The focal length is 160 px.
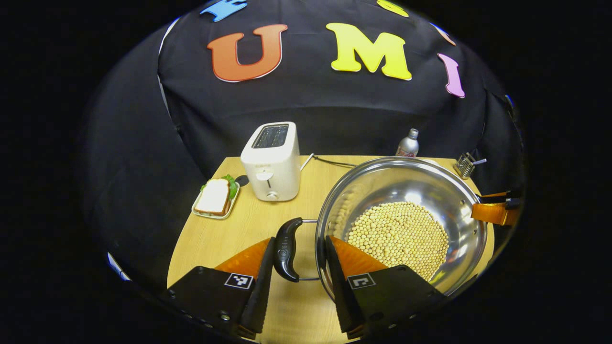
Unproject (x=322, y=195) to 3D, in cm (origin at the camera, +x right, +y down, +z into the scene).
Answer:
(4.4, 6.3, 40.4)

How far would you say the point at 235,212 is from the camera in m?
0.364

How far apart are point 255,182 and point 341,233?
23.7cm

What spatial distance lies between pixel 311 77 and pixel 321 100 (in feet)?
0.340

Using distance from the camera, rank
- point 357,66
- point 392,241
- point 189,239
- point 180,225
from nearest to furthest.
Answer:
point 392,241, point 189,239, point 357,66, point 180,225

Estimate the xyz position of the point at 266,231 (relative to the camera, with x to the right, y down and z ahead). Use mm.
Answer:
(-90, 149, 326)

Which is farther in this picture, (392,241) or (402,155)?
(402,155)

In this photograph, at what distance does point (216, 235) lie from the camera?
30.9 cm

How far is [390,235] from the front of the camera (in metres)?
0.173

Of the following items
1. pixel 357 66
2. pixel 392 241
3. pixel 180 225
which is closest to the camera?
pixel 392 241

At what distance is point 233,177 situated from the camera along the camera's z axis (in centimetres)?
42.5

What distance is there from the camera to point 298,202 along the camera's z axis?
0.390m

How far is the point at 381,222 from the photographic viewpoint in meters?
0.191

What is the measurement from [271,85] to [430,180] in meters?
0.551

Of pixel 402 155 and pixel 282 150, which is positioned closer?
pixel 282 150

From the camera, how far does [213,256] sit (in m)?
0.264

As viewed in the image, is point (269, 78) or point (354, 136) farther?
point (354, 136)

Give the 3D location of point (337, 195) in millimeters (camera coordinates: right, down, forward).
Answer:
(37, 27, 170)

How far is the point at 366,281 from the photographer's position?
2.40 inches

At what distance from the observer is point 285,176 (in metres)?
0.332

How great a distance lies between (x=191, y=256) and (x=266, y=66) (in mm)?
692

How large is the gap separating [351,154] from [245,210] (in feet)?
1.634

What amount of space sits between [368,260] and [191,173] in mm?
787
